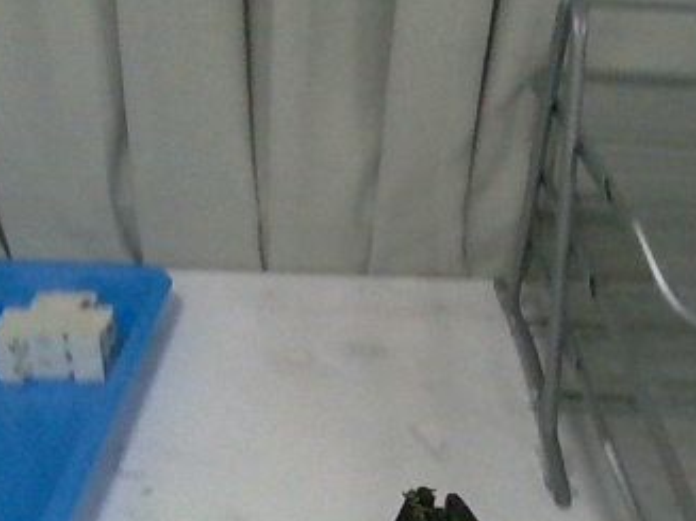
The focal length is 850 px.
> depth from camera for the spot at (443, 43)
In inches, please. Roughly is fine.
25 in.
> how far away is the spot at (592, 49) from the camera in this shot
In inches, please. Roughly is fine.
25 in.
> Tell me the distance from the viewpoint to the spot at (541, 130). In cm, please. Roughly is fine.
62 cm.
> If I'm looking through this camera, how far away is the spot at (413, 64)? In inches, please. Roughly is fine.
25 in.
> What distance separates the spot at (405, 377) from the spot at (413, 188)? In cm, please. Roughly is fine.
16 cm.
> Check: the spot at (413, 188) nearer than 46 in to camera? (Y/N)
Y.
